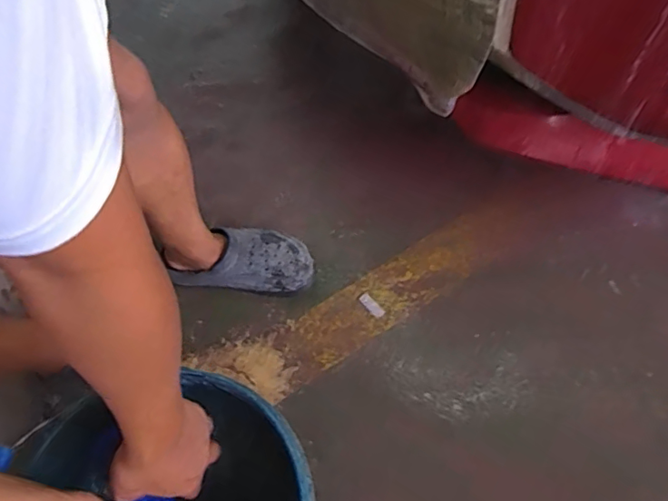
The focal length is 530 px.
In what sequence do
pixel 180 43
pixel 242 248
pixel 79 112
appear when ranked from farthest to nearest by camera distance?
1. pixel 180 43
2. pixel 242 248
3. pixel 79 112

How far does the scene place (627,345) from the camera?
91.6 cm

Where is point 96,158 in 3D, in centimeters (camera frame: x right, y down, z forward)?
(-10.7, -4.2, 23.9)

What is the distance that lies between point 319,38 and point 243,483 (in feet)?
3.248

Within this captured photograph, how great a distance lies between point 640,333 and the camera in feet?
3.023

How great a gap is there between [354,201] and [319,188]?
0.080 meters

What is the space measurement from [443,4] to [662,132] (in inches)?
12.54

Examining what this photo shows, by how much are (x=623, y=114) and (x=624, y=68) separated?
8.2cm

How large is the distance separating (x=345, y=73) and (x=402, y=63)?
14.62 inches

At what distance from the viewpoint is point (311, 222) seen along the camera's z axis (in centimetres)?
104.0

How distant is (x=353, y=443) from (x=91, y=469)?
0.432m

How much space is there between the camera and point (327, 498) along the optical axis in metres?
0.824

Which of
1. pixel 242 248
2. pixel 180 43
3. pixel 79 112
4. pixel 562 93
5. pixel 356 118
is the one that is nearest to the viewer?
pixel 79 112

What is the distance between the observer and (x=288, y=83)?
1.226 m

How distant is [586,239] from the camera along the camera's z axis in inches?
39.07

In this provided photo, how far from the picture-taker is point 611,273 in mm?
966

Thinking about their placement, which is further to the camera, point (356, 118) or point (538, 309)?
point (356, 118)

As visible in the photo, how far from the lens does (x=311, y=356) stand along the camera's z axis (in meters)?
0.929

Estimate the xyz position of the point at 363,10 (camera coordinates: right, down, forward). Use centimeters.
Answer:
(4.7, -39.0, 86.5)

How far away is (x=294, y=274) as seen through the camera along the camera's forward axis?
3.085ft

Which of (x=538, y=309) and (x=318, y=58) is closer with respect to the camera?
(x=538, y=309)

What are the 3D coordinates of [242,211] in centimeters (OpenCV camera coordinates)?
(-18.5, -8.0, 107.3)

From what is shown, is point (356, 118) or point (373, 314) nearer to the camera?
point (373, 314)
